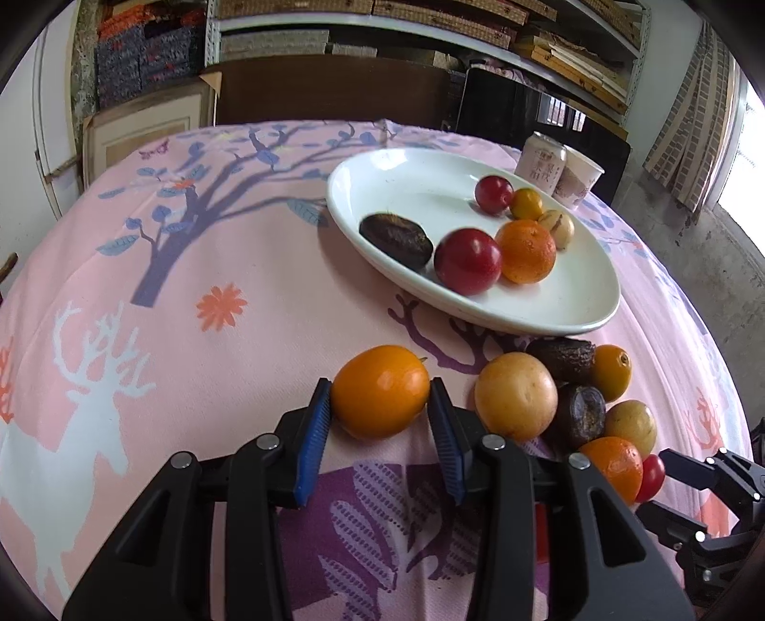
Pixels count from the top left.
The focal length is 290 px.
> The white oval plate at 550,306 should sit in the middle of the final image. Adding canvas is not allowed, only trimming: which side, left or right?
left
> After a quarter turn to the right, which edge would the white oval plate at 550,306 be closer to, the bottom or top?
bottom
